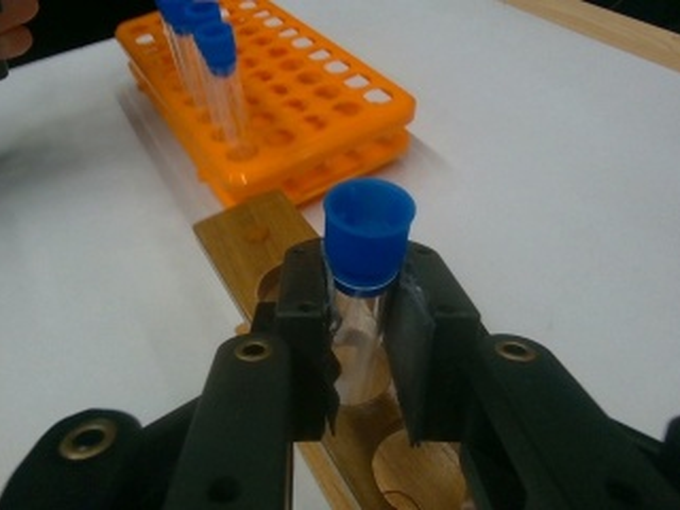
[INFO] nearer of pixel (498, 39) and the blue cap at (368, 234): The blue cap at (368, 234).
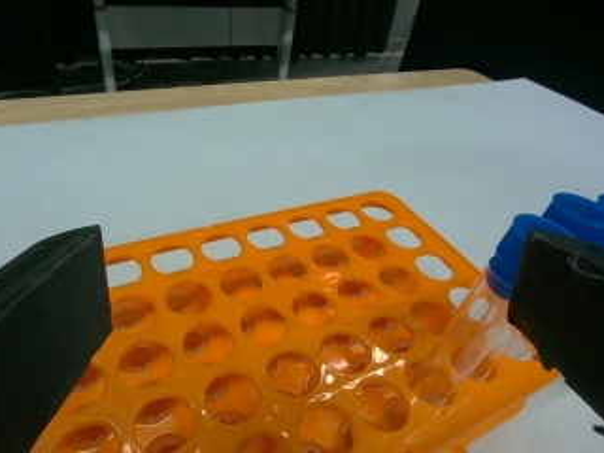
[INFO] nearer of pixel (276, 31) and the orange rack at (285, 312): The orange rack at (285, 312).
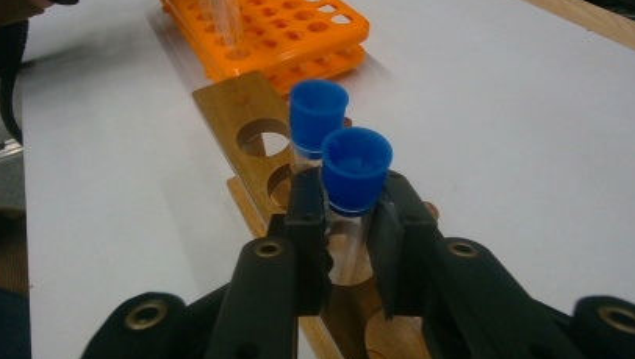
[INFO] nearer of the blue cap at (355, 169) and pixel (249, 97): The blue cap at (355, 169).
